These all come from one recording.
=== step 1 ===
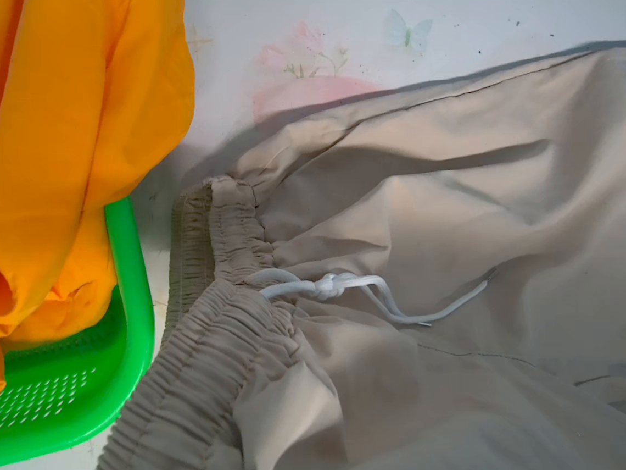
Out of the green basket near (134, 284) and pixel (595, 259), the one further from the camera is pixel (595, 259).
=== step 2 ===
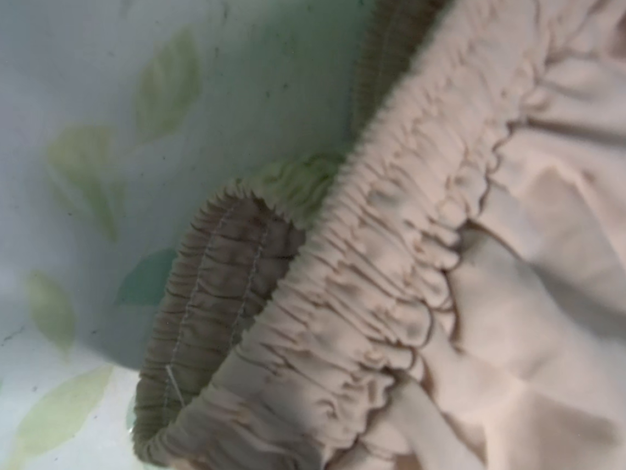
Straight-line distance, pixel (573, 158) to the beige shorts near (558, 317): 4 cm.
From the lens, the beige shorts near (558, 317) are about 11 cm away.
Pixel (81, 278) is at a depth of 10 cm.
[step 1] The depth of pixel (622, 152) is 38 cm.
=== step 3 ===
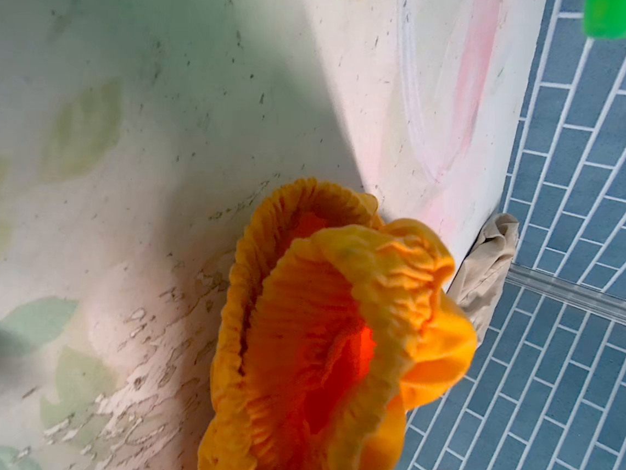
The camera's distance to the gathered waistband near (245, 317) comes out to 13 cm.
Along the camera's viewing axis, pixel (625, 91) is 56 cm out.
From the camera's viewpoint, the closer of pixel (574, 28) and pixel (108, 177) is pixel (108, 177).
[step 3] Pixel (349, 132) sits 21 cm from the camera.
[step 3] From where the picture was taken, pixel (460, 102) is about 36 cm away.
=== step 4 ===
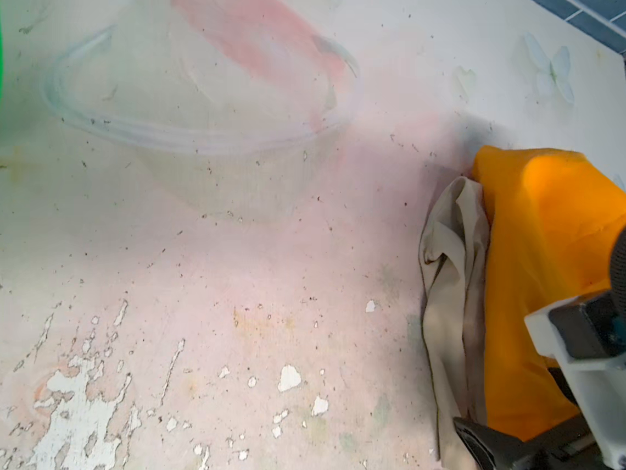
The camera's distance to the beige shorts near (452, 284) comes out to 38 cm.
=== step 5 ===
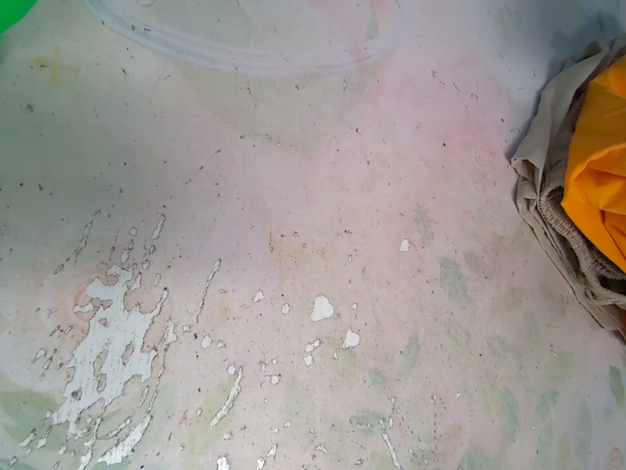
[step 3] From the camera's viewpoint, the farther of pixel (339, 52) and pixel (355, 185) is pixel (355, 185).
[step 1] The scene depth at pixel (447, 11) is 40 cm.
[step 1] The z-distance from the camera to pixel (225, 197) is 29 cm.
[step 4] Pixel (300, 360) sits 29 cm from the camera.
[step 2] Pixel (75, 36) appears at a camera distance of 9 cm.
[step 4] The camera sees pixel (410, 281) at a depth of 37 cm.
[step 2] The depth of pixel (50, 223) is 9 cm.
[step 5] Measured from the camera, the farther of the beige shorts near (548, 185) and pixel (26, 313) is the beige shorts near (548, 185).
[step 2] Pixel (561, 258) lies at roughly 12 cm from the camera.
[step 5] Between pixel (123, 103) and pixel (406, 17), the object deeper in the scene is pixel (406, 17).
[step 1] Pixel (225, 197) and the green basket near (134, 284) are 11 cm apart.
